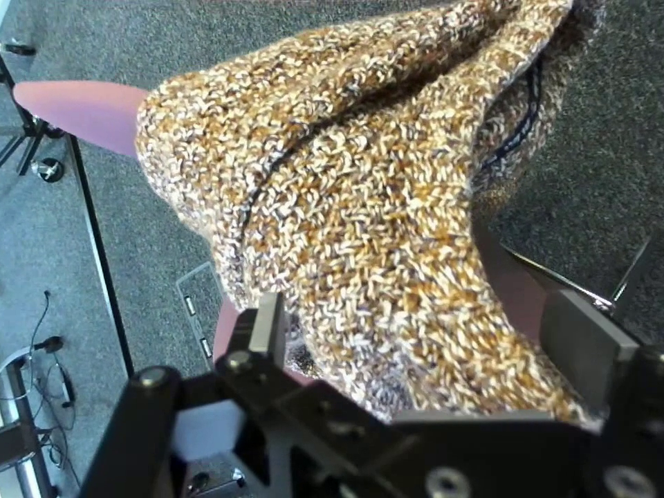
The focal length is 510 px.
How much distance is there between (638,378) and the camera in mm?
109

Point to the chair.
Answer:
(80, 111)

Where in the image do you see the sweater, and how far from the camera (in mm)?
(360,187), 198 mm

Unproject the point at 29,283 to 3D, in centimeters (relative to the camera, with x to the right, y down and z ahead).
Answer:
(-145.2, 16.5, 241.2)

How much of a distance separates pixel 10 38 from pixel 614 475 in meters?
2.653

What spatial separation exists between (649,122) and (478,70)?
0.768 metres

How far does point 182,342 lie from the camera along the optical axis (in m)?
1.702

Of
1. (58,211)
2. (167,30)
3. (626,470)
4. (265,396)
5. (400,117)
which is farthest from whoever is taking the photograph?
(58,211)

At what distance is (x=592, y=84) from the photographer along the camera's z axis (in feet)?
2.828

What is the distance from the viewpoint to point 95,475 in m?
0.082

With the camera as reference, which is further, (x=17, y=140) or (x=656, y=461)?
(x=17, y=140)

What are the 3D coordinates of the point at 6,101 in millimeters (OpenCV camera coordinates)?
(-1492, -677, 2306)

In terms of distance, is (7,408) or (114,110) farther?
(7,408)

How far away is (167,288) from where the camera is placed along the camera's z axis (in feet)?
5.573

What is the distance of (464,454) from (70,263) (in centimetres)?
233.6

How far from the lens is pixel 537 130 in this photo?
0.238m

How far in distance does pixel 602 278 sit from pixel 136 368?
161.5 centimetres

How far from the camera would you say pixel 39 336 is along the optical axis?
244.0cm

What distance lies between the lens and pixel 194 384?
0.373 ft
